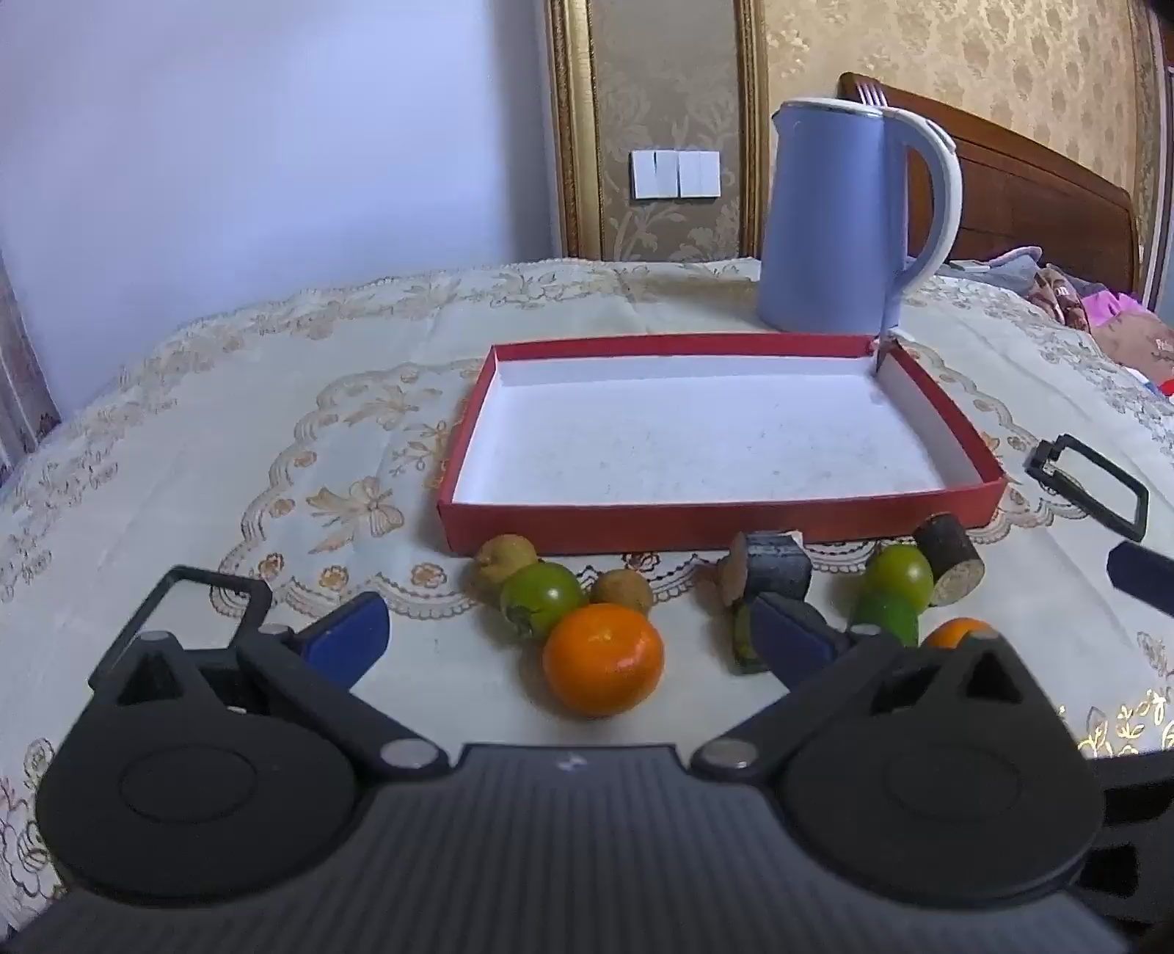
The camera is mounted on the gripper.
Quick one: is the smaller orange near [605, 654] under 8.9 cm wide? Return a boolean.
True

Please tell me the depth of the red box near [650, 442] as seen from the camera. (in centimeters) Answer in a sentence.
It's roughly 34.8 cm from the lens.

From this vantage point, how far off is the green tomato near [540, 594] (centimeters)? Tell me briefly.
Approximately 21.8 cm.

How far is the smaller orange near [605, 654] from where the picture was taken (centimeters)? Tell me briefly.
Somewhere near 19.0 cm.

